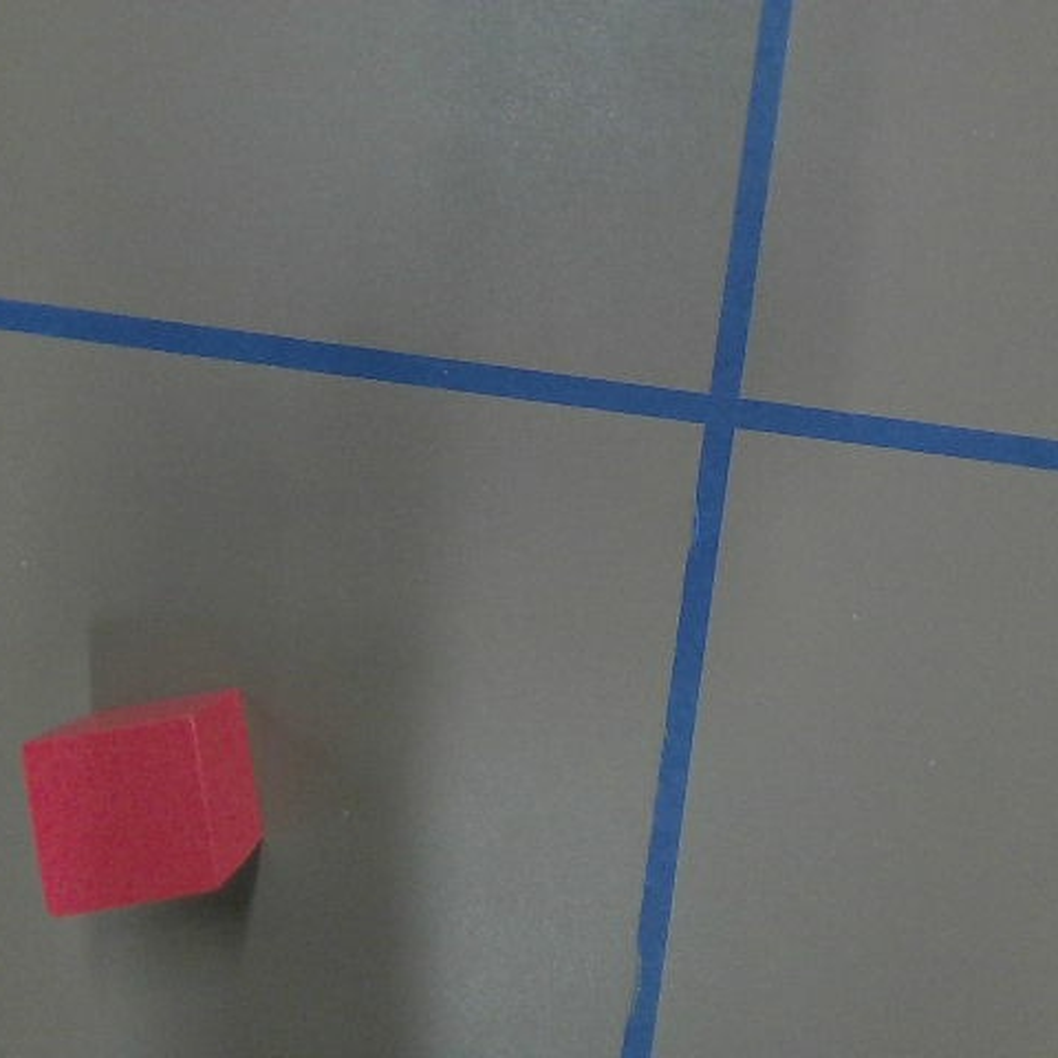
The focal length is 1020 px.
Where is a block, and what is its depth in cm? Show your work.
Pixel: (142, 792)
Edges: (34, 821), (253, 785)
Size in pixels = sqrt((253 - 34)**2 + (821 - 785)**2) = 222 px
Real size ~ 6.5 cm
Distance from the camera = focal length * real size / size in pixels = 1020 * 6.5 / 222 = 29.9 cm
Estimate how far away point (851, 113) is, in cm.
34.3
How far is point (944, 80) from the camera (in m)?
0.34
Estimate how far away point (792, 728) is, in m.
0.35
